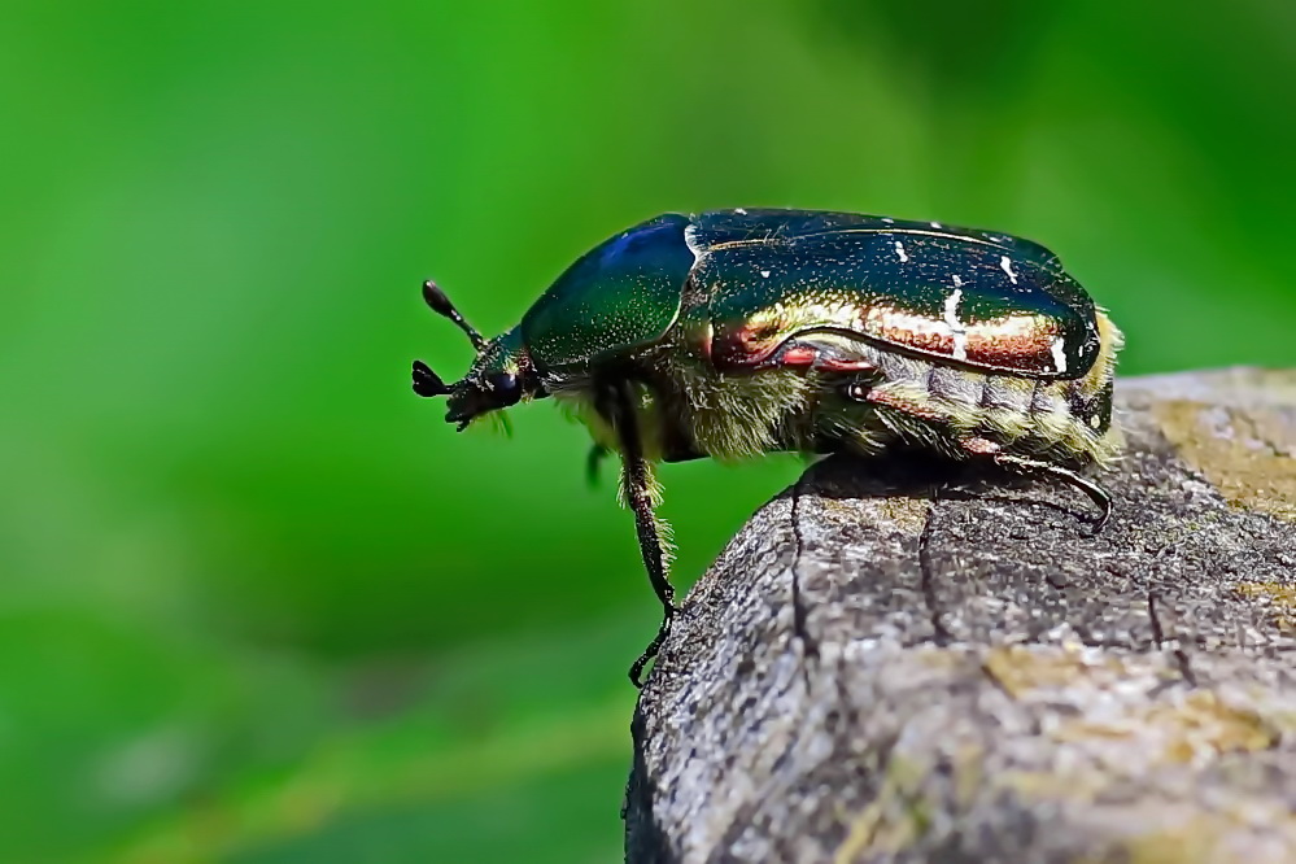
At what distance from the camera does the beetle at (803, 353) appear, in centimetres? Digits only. 5.1
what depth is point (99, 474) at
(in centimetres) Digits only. 5.7
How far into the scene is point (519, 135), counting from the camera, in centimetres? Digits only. 6.3
